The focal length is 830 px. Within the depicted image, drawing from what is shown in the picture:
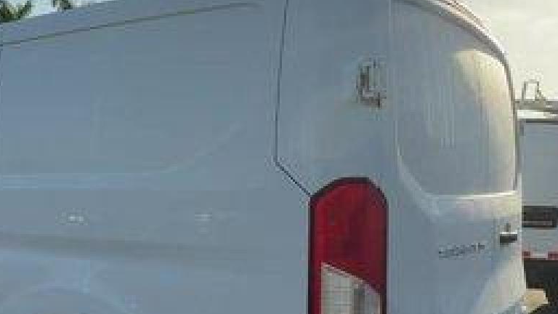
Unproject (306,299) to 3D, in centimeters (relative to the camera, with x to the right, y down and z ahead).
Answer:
(8, 46, 267)

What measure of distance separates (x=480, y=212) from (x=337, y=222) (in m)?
1.04

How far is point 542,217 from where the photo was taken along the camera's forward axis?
9.15 metres

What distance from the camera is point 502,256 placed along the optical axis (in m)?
3.83

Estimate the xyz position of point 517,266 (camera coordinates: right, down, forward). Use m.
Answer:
(1.10, 0.53, 4.14)

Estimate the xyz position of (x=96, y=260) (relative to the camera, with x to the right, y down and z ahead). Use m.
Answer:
(-0.73, 0.41, 3.21)

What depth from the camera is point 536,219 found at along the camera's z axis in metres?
9.15

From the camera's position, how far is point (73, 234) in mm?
3303

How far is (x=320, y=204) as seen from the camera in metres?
2.68

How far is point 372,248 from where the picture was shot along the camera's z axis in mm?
2683

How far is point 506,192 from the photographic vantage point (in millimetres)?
4036

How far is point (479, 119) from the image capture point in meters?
3.75

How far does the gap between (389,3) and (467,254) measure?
40.4 inches

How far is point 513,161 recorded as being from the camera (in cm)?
429
